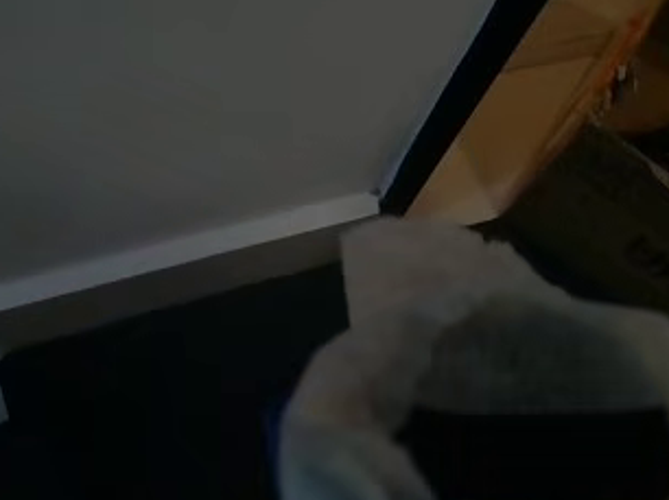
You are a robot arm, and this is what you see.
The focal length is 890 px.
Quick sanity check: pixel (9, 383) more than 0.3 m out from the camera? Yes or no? yes
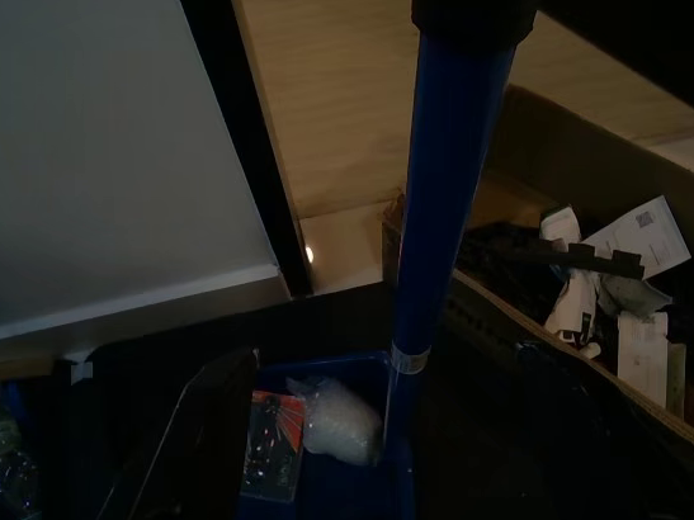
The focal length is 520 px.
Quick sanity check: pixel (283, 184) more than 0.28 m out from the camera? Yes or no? yes
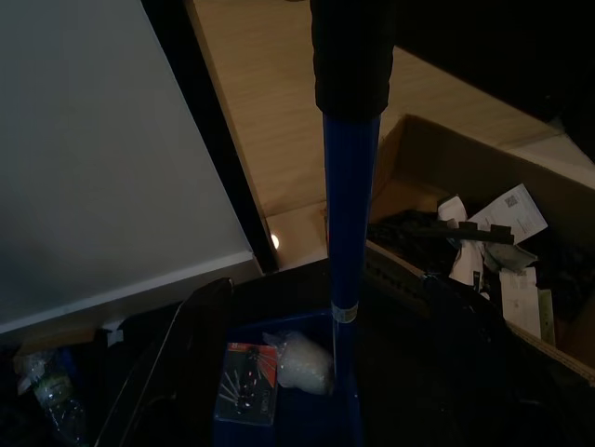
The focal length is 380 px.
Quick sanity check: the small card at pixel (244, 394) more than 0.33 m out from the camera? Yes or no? yes
